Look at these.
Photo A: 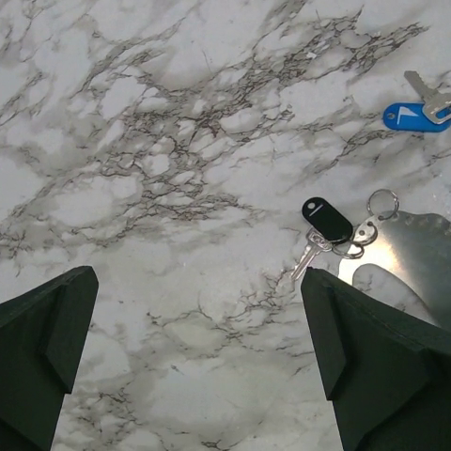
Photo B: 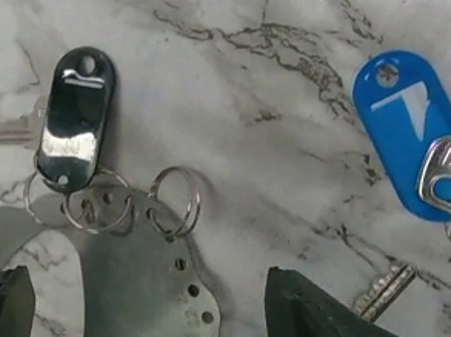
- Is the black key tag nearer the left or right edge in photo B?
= left
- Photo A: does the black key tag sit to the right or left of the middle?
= right
